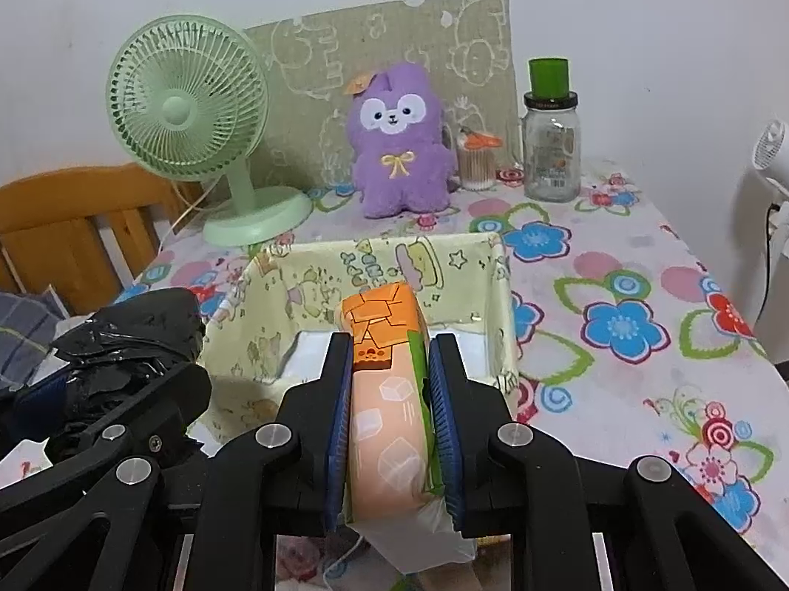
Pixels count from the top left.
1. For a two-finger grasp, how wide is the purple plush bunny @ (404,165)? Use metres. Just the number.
0.122
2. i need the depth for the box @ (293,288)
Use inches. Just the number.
14.9
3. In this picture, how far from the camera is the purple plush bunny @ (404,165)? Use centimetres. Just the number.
58.6
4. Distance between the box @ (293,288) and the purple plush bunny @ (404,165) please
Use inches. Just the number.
10.5
